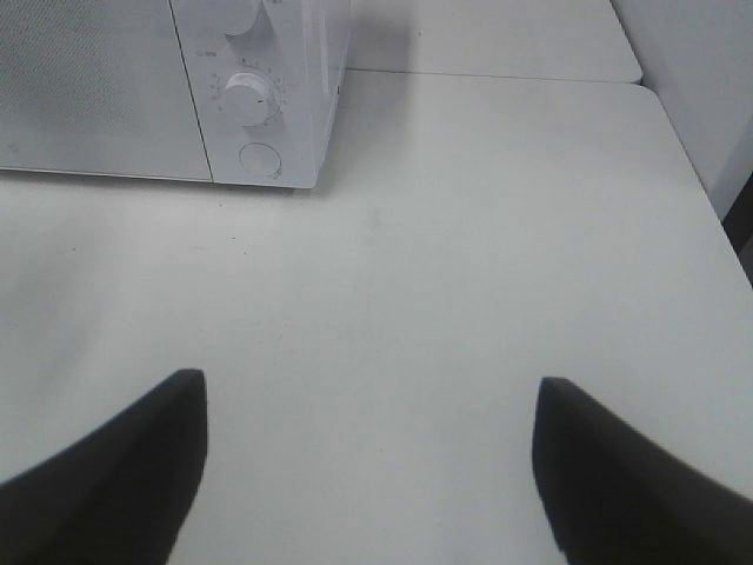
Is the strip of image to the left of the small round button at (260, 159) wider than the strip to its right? No
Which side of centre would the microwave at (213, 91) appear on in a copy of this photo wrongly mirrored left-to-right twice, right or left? Left
